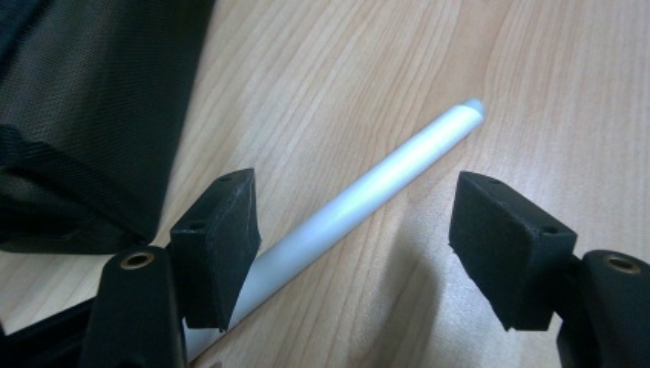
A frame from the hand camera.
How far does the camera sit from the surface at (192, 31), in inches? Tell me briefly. Looking through the camera, the surface at (192, 31) is about 5.8 inches away.
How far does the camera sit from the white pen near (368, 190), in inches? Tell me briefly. Looking through the camera, the white pen near (368, 190) is about 4.7 inches away.
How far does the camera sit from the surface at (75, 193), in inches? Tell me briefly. Looking through the camera, the surface at (75, 193) is about 3.2 inches away.
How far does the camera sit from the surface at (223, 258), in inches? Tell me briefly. Looking through the camera, the surface at (223, 258) is about 2.8 inches away.
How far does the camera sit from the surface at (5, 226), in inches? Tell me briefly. Looking through the camera, the surface at (5, 226) is about 3.1 inches away.
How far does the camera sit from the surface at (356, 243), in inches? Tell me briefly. Looking through the camera, the surface at (356, 243) is about 4.7 inches away.
